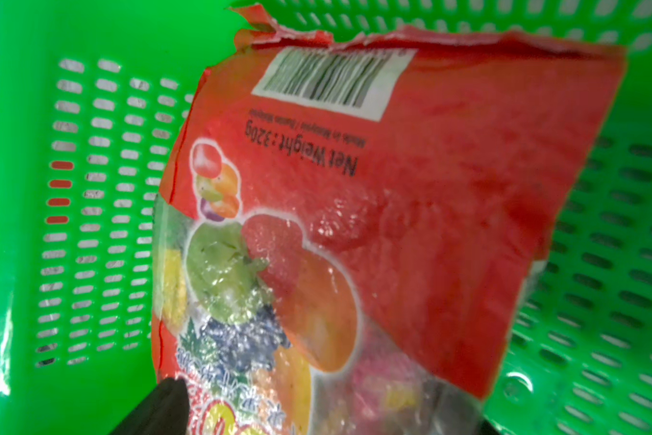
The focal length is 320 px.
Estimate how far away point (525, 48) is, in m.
0.074
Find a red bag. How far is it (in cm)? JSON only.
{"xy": [374, 169], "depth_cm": 7.9}
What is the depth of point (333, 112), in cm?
8.7
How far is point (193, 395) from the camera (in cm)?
12.6
